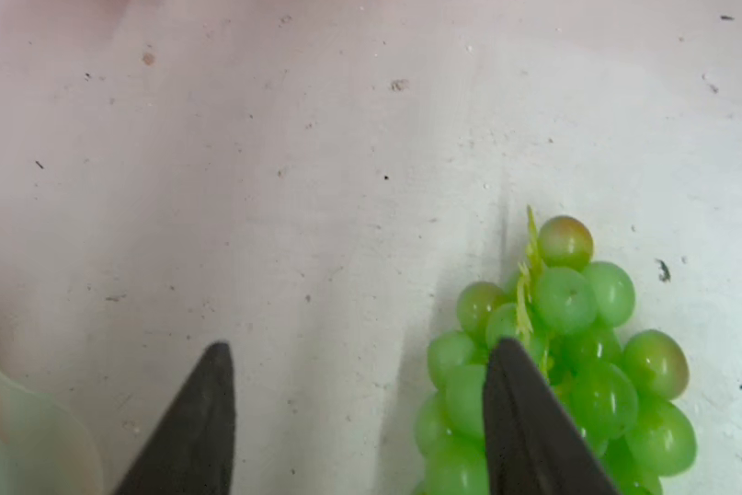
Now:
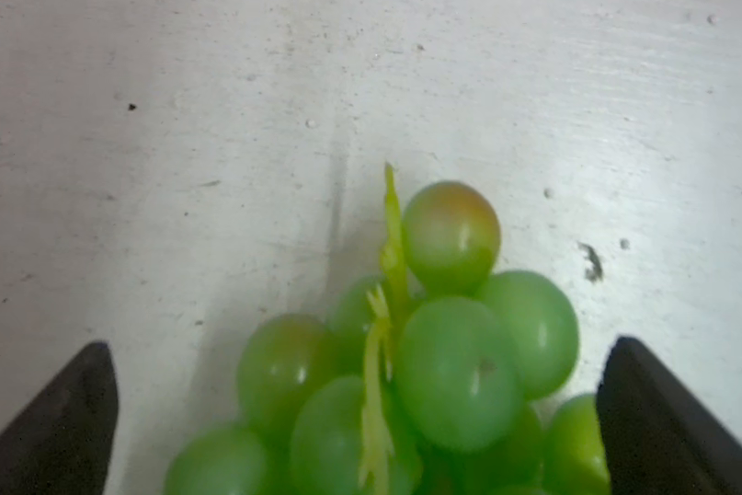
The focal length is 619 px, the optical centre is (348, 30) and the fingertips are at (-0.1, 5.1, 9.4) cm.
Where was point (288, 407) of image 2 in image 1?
[482, 321]
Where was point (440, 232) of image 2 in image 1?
[558, 240]
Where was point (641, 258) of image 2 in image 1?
[695, 269]
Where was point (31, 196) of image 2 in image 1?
[338, 225]
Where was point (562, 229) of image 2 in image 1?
[643, 250]
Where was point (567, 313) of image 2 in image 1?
[630, 286]
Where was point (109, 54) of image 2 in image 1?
[371, 148]
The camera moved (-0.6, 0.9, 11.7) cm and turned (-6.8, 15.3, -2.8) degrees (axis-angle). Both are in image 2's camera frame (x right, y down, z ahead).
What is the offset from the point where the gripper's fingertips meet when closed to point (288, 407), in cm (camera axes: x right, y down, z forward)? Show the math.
Same point in image 1: (482, 321)
Lens distortion: small, but non-square pixels can throw off triangulation
Depth by eye ~ 9.7 cm
Right of the camera ~ -1.0 cm
Down from the camera ~ 5.5 cm
Offset = (right, down, depth) - fingertips = (-1.0, 5.5, 9.7) - (-0.1, 5.1, 9.4) = (-0.9, 0.4, 0.3) cm
Between the fingers? yes
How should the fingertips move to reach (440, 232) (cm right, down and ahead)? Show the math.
Same point in image 1: (558, 240)
Lens distortion: small, but non-square pixels can throw off triangulation
Depth by eye ~ 10.8 cm
Right of the camera ~ 1.6 cm
Down from the camera ~ 3.3 cm
Offset = (right, down, depth) - fingertips = (1.6, 3.3, 10.8) - (-0.1, 5.1, 9.4) = (1.7, -1.8, 1.4) cm
Between the fingers? no
